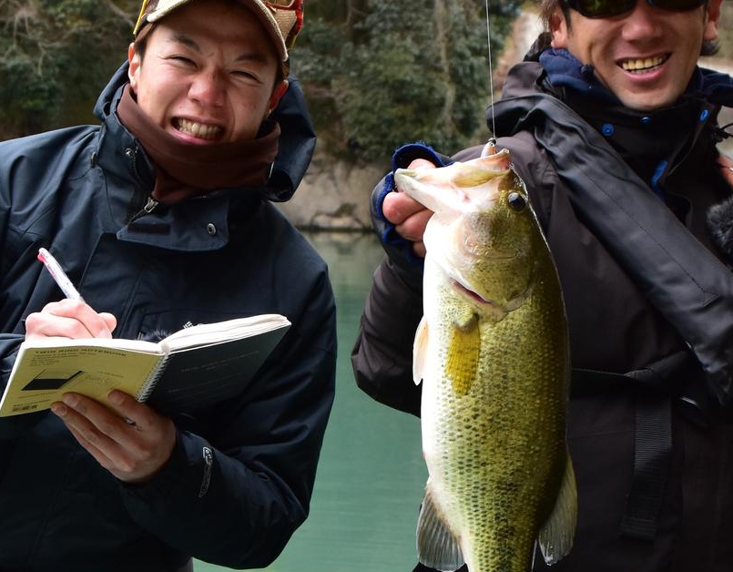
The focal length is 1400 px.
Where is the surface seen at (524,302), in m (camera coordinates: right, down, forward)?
(0.22, 0.02, 1.97)

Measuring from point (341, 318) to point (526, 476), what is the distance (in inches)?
425

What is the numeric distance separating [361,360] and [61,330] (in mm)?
585

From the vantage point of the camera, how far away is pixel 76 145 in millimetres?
2370

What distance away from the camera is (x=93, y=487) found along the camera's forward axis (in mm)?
2168

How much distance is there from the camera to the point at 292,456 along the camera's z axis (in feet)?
7.61

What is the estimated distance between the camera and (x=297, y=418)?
2355 millimetres

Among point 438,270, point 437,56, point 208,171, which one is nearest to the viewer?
point 438,270

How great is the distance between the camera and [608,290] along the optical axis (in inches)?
87.1

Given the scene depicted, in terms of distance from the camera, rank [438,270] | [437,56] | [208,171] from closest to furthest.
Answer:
[438,270] → [208,171] → [437,56]

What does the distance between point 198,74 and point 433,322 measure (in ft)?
2.14

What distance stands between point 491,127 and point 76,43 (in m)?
19.3

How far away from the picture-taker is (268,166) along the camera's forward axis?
2377mm

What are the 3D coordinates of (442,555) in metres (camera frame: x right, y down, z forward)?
(0.12, 0.41, 2.13)

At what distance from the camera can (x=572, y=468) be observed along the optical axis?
6.82 ft

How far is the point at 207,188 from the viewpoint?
2.31 meters

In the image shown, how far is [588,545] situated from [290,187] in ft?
2.55

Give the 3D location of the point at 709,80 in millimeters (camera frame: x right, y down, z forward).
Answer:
(609, -364, 2483)

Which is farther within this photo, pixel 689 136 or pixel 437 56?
pixel 437 56

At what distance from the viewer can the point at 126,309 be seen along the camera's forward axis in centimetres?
224

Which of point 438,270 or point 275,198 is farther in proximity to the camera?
point 275,198

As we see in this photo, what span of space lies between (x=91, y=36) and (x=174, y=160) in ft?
63.5
